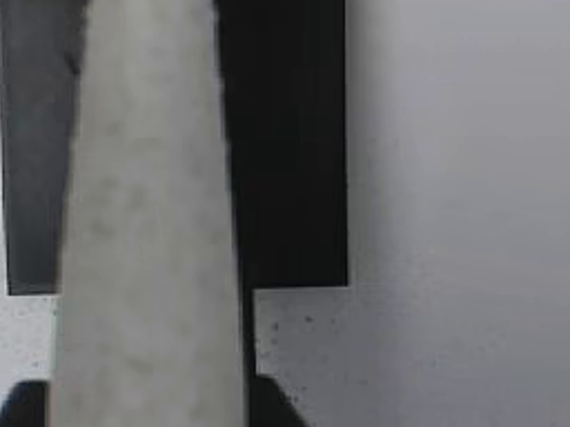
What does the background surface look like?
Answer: It is a plain, pale grey-white surface with some small dark specks.
What distance separates the point near (54,16) from the camera in mm? Roughly is fine.
Answer: approx. 243 mm
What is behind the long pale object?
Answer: A black rectangular panel
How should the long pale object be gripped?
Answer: Gently, across its narrow width
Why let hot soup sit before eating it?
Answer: To avoid burning your mouth
